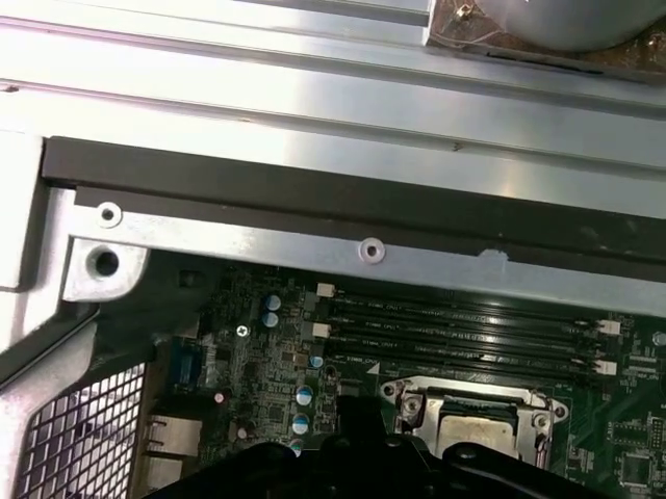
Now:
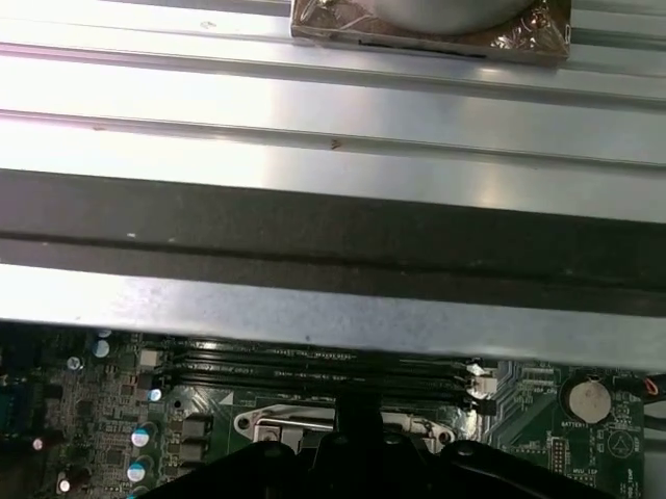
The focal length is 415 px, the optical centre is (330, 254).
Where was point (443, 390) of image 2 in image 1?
[561, 370]
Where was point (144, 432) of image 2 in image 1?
[307, 393]
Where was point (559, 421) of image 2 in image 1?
[658, 403]
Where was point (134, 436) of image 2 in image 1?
[299, 396]
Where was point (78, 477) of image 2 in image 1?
[248, 428]
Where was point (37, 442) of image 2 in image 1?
[218, 396]
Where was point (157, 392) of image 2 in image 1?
[319, 359]
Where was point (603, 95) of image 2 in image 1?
out of view
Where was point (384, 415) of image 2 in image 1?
[509, 389]
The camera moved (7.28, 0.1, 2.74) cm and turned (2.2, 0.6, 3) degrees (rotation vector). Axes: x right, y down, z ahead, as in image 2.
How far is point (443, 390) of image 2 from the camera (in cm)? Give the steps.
Same point in image 1: (561, 370)
Lens distortion: small
Corrected for the turn = (561, 370) rotated by (-2.2, -0.6, -3) degrees = (564, 374)
Disparity in x = 564 - 443 = 121 px
Pixels from centre = 564 - 330 = 234 px
Depth = (focal length · move right - pixels from centre · move ahead) / disparity = (415 · 7.28 - 234 · 2.74) / 121 = (3021.2 - 641.16) / 121 = 2380.04 / 121 = 19.7 cm
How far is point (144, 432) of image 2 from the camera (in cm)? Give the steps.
Same point in image 1: (307, 393)
Lens distortion: small
Corrected for the turn = (307, 393) rotated by (-2.2, -0.6, -3) degrees = (310, 412)
Disparity in x = 310 - 144 = 166 px
Pixels from centre = 310 - 330 = -20 px
Depth = (focal length · move right - pixels from centre · move ahead) / disparity = (415 · 7.28 - (-20) · 2.74) / 166 = (3021.2 - (-54.8)) / 166 = 3076 / 166 = 18.5 cm
